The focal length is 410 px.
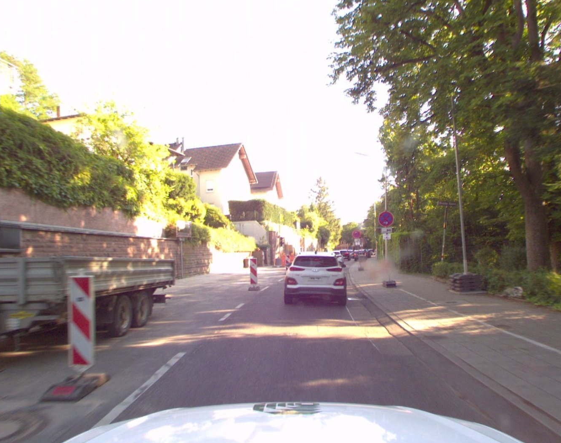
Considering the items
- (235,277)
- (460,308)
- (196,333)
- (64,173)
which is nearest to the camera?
(196,333)

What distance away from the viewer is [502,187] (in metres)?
14.1

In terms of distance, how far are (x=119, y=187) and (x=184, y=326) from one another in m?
12.2

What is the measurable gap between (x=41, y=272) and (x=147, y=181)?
59.2 ft

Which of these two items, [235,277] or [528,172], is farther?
[235,277]

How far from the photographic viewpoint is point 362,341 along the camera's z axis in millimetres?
6817

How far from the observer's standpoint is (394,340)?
684 cm

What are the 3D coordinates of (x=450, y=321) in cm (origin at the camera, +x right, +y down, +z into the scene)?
(333, 195, 788)

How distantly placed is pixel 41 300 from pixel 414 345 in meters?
5.34

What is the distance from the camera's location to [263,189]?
68757mm

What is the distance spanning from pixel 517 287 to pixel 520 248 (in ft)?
14.1

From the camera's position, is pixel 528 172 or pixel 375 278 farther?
pixel 375 278

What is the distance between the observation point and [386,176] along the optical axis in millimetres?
30251

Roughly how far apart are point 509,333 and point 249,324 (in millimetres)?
4824

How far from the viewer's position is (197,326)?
8.44 metres

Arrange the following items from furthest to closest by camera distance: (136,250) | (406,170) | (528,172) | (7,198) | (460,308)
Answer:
(406,170), (136,250), (528,172), (7,198), (460,308)

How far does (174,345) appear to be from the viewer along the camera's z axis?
6574mm

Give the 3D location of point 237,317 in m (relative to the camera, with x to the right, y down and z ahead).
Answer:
(-1.00, 2.19, 9.22)

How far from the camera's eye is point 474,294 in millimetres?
11825

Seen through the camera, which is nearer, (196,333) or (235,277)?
(196,333)

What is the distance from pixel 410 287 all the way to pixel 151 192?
1485 centimetres

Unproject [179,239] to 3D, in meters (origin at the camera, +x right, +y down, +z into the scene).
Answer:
(-6.08, 1.08, 24.31)

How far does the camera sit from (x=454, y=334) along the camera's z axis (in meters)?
6.80
